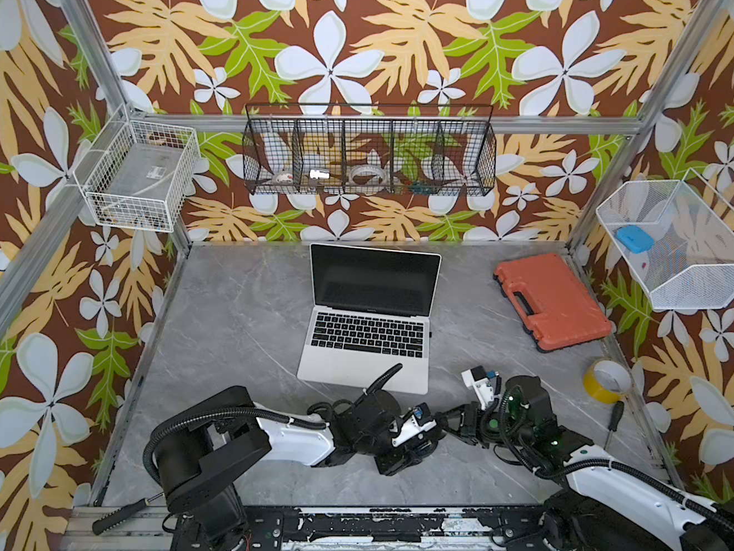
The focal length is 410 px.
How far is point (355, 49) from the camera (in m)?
0.83
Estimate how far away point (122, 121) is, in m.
0.90
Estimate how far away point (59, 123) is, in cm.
74.7
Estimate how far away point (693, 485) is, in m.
0.82
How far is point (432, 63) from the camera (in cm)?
85.5
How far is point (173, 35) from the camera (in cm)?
81.3
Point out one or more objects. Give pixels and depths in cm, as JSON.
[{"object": "black wire basket", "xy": [298, 149], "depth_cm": 98.3}, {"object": "blue object in basket", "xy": [634, 238], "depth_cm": 87.1}, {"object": "red plastic tool case", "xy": [553, 306], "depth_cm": 102.3}, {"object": "black base rail", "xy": [322, 531], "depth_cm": 76.4}]
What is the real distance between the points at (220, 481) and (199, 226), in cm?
93.6
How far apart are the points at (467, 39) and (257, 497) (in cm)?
100.0
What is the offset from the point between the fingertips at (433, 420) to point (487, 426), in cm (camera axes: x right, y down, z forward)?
8.0, -1.8, -8.9
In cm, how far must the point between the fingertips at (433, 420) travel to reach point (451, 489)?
14.2
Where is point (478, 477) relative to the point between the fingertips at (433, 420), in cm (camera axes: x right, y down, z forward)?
9.4, 12.0, 1.0
